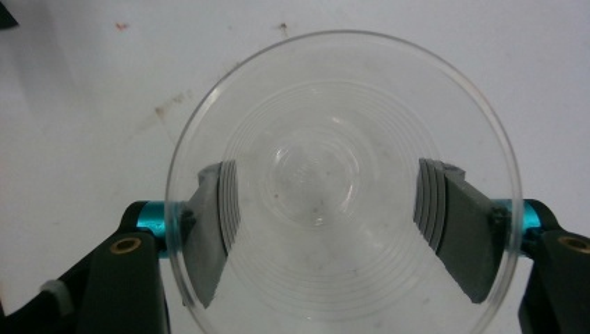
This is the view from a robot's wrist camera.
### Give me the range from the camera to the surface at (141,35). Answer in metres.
0.249 metres

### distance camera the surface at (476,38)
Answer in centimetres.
23.2 centimetres

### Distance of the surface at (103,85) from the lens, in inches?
9.3 inches

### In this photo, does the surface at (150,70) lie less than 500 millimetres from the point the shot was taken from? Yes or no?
yes

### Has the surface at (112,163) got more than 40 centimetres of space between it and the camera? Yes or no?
no

